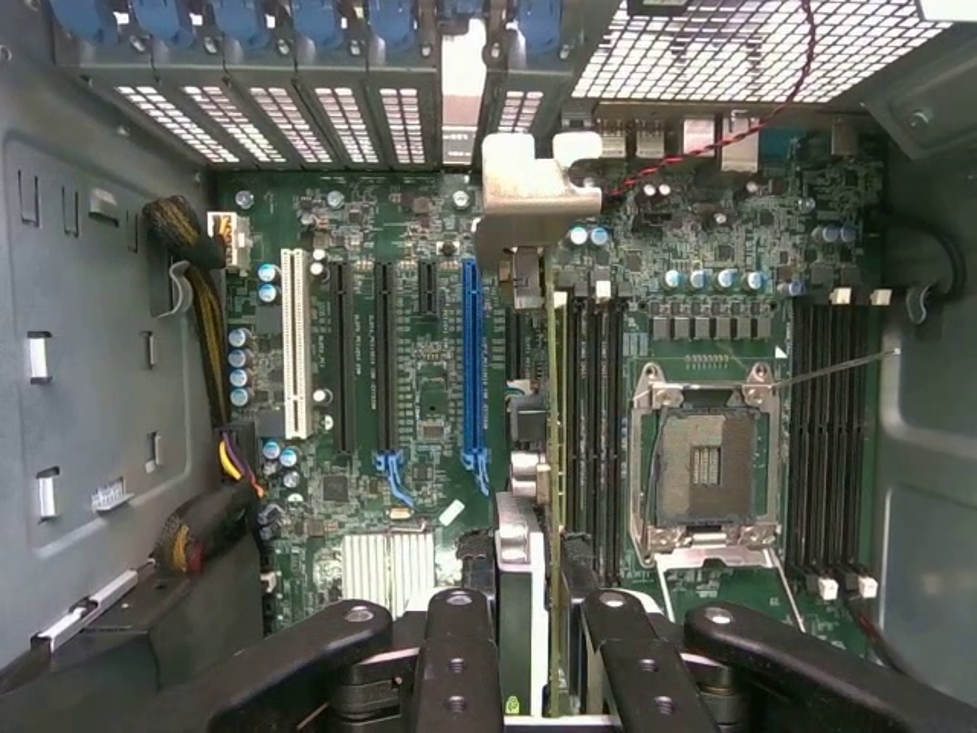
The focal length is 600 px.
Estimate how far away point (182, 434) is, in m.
0.249
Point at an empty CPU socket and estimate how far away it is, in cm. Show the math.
Position in the image: (712, 457)
Endpoints: (703, 381), (703, 545)
Apparent size = 545 − 381 = 164 px
Real size ≈ 8.1 cm
Depth = focal length × real size / apparent size = 600 × 8.1 / 164 = 29.6 cm
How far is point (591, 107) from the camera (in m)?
0.255
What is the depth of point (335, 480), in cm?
28.6
